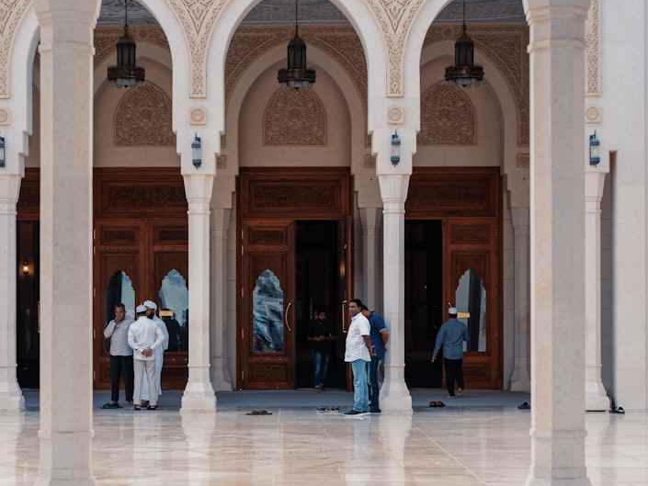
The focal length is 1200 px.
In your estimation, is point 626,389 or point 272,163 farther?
point 272,163

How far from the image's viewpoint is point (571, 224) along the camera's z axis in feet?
17.2

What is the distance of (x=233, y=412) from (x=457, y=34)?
19.0 ft

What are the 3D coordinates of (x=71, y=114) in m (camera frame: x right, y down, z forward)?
(-1.10, -0.56, 5.19)

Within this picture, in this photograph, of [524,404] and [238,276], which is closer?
[524,404]

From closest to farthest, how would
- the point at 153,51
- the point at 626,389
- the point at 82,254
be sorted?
the point at 82,254 < the point at 626,389 < the point at 153,51

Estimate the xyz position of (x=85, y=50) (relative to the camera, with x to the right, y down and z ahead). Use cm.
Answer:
(-105, -84, 527)

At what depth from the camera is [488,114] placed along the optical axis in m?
15.3

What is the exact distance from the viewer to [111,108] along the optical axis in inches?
594

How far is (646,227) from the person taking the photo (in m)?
12.4

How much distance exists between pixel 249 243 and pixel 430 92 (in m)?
2.97

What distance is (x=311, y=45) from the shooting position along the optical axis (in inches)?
588

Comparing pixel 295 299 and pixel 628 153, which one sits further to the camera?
pixel 295 299

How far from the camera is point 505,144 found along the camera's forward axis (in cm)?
1506

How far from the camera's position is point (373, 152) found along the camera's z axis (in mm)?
12150

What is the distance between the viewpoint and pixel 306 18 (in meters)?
14.6

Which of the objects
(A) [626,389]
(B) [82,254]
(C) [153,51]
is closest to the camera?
(B) [82,254]

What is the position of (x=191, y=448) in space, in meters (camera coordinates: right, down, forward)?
(-1.00, 1.56, 9.07)

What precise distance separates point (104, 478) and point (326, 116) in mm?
8451

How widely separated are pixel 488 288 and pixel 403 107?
4.08 m

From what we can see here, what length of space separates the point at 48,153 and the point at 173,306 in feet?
32.8

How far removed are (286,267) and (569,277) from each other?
10.1 metres

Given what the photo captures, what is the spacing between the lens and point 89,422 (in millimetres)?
5246
